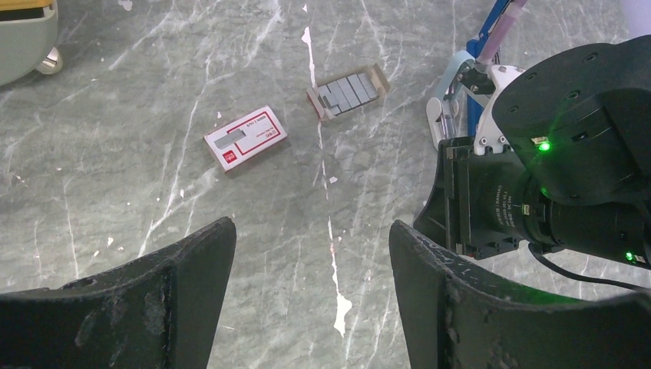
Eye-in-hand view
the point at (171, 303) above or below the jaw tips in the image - below
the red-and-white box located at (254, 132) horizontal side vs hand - left
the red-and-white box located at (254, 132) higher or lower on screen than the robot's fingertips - higher
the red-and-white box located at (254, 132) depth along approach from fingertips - 15.4 cm
